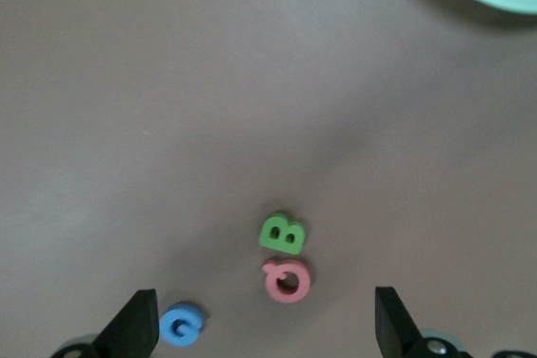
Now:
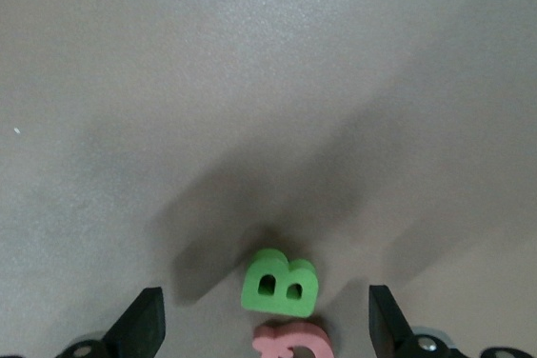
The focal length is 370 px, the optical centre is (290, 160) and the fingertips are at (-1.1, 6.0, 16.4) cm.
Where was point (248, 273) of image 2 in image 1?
[264, 225]
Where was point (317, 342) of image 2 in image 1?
[301, 270]
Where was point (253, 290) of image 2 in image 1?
[266, 235]
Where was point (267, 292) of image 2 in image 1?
[274, 237]
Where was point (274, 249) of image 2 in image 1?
[281, 213]
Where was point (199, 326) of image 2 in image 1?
[232, 254]
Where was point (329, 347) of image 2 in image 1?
[308, 275]
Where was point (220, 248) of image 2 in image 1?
[250, 209]
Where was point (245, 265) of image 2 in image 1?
[263, 221]
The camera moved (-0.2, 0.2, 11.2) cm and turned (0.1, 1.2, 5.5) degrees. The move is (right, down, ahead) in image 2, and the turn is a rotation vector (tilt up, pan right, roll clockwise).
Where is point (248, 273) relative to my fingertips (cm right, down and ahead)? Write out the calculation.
Same point in image 1: (264, 225)
Lens distortion: small
Corrected for the turn = (264, 225) rotated by (-0.1, -1.2, -5.5) degrees = (263, 228)
Parallax in y = 228 - 273 = -45 px
Pixels from centre = 228 - 160 = 68 px
Depth = (focal length * move down - pixels from centre * move ahead) / parallax = (370 * 0.2 - 68 * 11.2) / (-45) = (74 - 761.6) / (-45) = -687.6 / (-45) = 15.3 cm
Right of the camera = (x - centre x) * depth / focal length = (248 - 290) * 15.3 / 370 = -1.7 cm
Down from the camera = (y - centre y) * depth / focal length = (273 - 160) * 15.3 / 370 = 4.7 cm
From the fingertips = (right, down, depth) - fingertips = (-1.7, 4.7, 15.3) - (-1.1, 6.0, 16.4) = (-0.6, -1.3, -1.1) cm
Between the fingers? maybe
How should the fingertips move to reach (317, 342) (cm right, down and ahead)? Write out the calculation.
Same point in image 1: (301, 270)
Lens distortion: small
Corrected for the turn = (301, 270) rotated by (-0.1, -1.2, -5.5) degrees = (304, 269)
Parallax in y = 269 - 342 = -73 px
Pixels from centre = 269 - 160 = 109 px
Depth = (focal length * move down - pixels from centre * move ahead) / parallax = (370 * 0.2 - 109 * 11.2) / (-73) = (74 - 1220.8) / (-73) = -1146.8 / (-73) = 15.7 cm
Right of the camera = (x - centre x) * depth / focal length = (317 - 290) * 15.7 / 370 = 1.1 cm
Down from the camera = (y - centre y) * depth / focal length = (342 - 160) * 15.7 / 370 = 7.7 cm
From the fingertips = (right, down, depth) - fingertips = (1.1, 7.7, 15.7) - (-1.1, 6.0, 16.4) = (2.2, 1.7, -0.7) cm
Between the fingers? no
